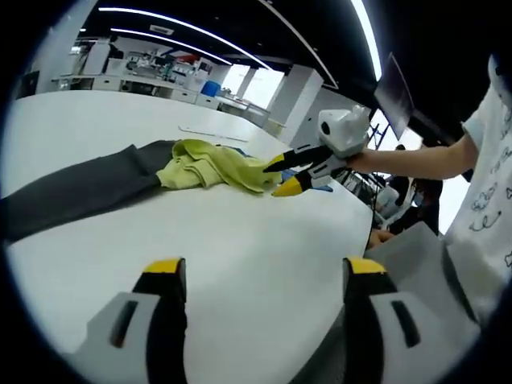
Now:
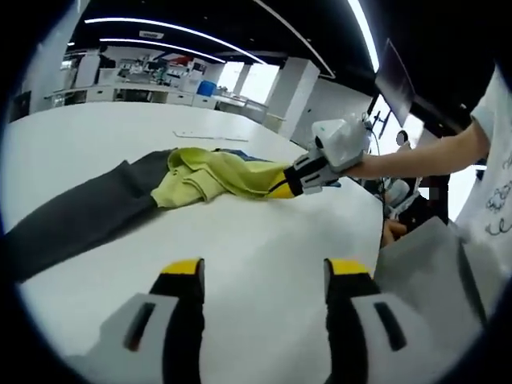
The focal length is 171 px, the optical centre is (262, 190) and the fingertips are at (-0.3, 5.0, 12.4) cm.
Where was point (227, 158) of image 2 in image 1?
[227, 152]
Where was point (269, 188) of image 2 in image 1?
[262, 184]
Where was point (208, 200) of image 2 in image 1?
[206, 186]
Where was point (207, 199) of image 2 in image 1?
[206, 186]
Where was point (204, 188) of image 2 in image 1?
[204, 176]
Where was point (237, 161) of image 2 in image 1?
[237, 156]
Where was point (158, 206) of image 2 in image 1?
[162, 185]
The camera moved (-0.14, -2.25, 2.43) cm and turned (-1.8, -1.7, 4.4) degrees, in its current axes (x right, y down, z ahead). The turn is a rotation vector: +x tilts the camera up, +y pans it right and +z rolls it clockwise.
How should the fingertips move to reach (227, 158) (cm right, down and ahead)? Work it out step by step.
Same point in image 1: (227, 152)
Lens distortion: small
With the camera's turn undone = (227, 152) rotated by (1.8, 1.7, -4.4) degrees = (229, 149)
Parallax in y = 149 - 158 = -9 px, too small to triangulate
Estimated depth ≈ 30.0 cm
Right of the camera ≈ -6.4 cm
Down from the camera ≈ -5.9 cm
Offset = (right, down, depth) - fingertips = (-6.4, -5.9, 30.0) - (-0.3, 5.0, 12.4) = (-6.1, -10.9, 17.6) cm
Would closing now pinch that exact spot? no
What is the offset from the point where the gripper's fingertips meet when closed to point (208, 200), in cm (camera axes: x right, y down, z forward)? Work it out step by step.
Same point in image 1: (206, 186)
Lens distortion: small
With the camera's turn undone = (206, 186) rotated by (1.8, 1.7, -4.4) degrees = (211, 185)
Parallax in y = 185 - 200 = -15 px
Pixels from centre = 185 - 190 = -5 px
Depth = (focal length × move down - pixels from centre × move ahead) / parallax = (171 × (-2.25) - (-5) × 2.43) / (-15) = (-384.75 - (-12.15)) / (-15) = -372.6 / (-15) = 24.8 cm
Right of the camera ≈ -8.3 cm
Down from the camera ≈ 1.4 cm
Offset = (right, down, depth) - fingertips = (-8.3, 1.4, 24.8) - (-0.3, 5.0, 12.4) = (-8.0, -3.6, 12.4) cm
Would closing now pinch that exact spot? no
